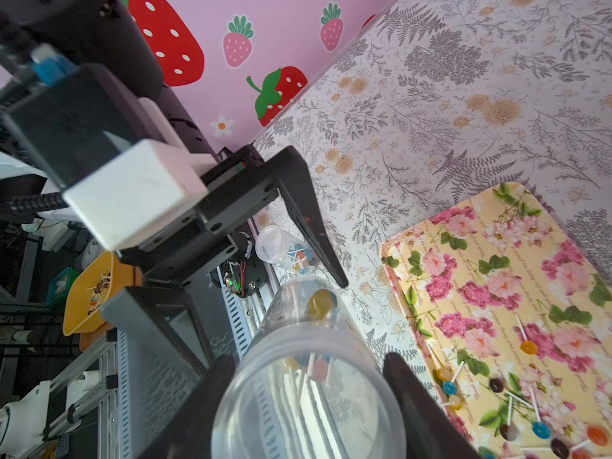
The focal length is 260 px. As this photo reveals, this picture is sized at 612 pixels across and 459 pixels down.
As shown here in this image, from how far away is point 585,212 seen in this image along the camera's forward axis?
322 mm

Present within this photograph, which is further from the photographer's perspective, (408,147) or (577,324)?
(408,147)

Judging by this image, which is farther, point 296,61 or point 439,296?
point 296,61

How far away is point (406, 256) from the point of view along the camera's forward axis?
1.343ft

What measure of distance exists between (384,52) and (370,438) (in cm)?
66.5

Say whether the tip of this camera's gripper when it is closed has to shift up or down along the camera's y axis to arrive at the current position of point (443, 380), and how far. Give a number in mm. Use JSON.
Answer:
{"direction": "down", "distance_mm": 133}

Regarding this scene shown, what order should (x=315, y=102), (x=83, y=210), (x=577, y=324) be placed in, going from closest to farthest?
(x=83, y=210) < (x=577, y=324) < (x=315, y=102)

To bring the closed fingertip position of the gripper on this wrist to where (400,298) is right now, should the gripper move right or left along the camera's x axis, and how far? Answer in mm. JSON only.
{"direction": "right", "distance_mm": 140}

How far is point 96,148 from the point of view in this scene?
2.62 inches

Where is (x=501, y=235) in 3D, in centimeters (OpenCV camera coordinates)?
(27.1, 0.7, 35.5)

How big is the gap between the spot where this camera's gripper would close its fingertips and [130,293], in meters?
0.091

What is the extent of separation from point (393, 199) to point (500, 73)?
0.262 metres

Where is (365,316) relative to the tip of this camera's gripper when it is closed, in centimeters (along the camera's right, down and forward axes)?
(9.5, 8.2, 32.0)

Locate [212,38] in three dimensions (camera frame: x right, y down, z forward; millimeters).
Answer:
(-202, -385, 547)

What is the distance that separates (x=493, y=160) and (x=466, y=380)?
29.7 cm

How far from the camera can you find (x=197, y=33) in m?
0.530

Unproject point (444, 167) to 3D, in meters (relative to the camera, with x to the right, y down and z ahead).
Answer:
(0.231, -0.097, 0.425)

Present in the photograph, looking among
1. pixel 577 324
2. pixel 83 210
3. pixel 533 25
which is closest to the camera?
pixel 83 210

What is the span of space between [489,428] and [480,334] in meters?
0.097

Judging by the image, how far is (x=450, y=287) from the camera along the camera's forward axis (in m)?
0.366

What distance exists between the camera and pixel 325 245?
0.457ft

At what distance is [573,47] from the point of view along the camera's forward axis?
1.259ft

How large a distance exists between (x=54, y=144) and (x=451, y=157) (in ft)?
1.575

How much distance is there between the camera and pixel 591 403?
273 millimetres

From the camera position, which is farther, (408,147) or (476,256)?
(408,147)

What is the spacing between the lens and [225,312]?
0.554 metres

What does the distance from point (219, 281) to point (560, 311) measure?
573 millimetres
